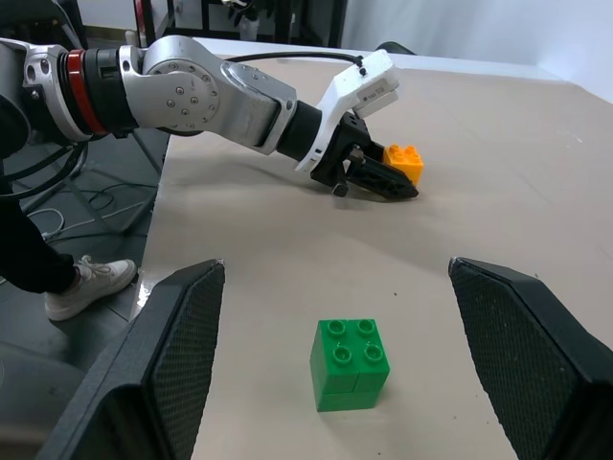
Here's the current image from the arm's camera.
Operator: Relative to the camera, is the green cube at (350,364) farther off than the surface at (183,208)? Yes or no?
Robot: no
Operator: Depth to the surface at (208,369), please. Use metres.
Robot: 0.086 metres
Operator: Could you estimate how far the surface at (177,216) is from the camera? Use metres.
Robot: 0.303 metres
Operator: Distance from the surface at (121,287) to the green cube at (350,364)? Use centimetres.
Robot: 108.8 centimetres
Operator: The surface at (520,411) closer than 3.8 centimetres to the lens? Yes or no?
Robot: no
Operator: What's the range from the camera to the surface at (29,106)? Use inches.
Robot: 10.2 inches
